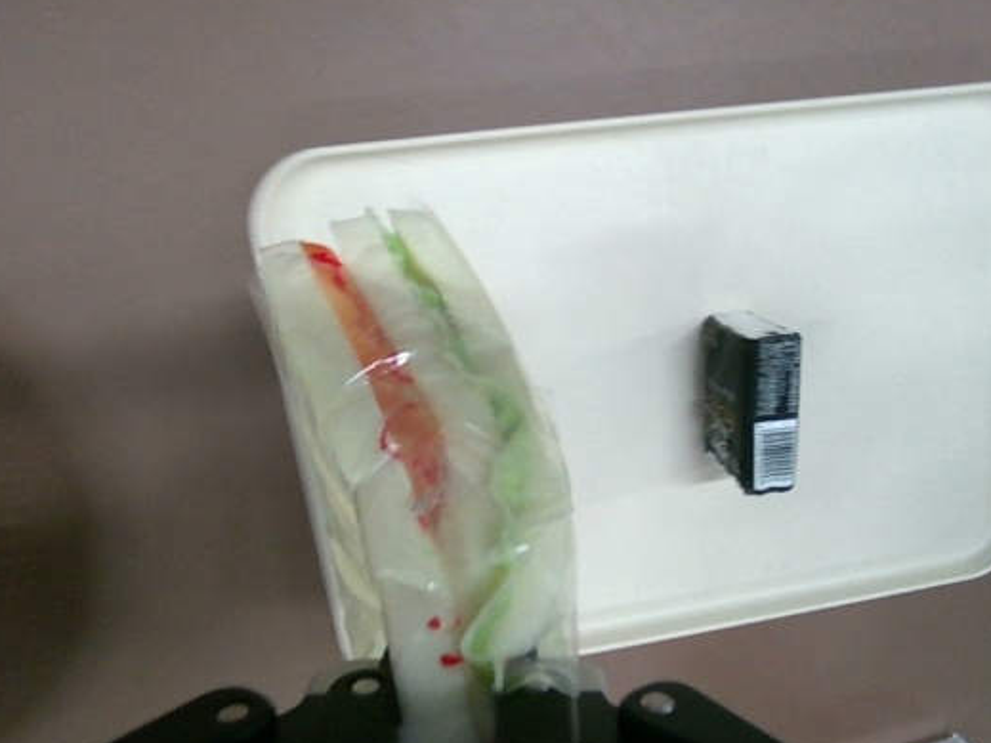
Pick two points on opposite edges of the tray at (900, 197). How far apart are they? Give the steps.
True size ≈ 27.3 cm
Opposite edges: (648, 117), (699, 630)
Size in pixels = √((699 − 648)² + (630 − 117)²) = 516 px
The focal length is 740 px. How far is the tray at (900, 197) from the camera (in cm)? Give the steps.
Distance = focal length × true size / size in pixels = 740 × 27.3 / 516 = 39.2 cm
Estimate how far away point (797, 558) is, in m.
0.41
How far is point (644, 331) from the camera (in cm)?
36.1
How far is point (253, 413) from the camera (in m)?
0.34
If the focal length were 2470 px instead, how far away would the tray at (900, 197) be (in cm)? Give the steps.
Distance = focal length × true size / size in pixels = 2470 × 27.3 / 516 = 130.7 cm
